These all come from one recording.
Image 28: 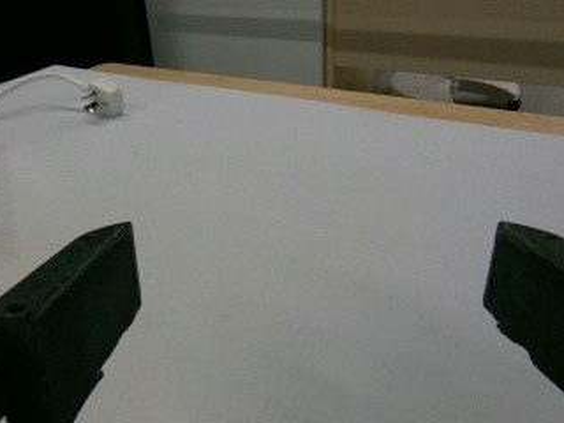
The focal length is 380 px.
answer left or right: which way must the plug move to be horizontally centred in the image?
Right.
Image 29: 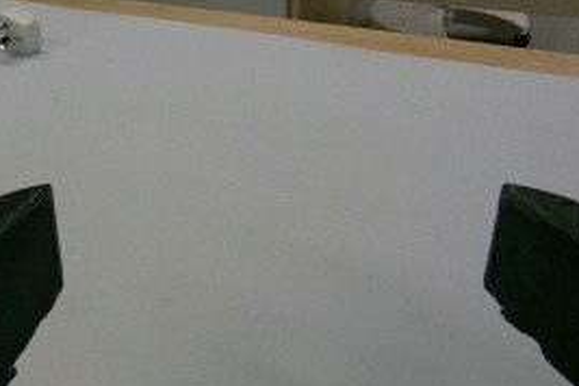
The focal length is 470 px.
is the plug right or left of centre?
Left.
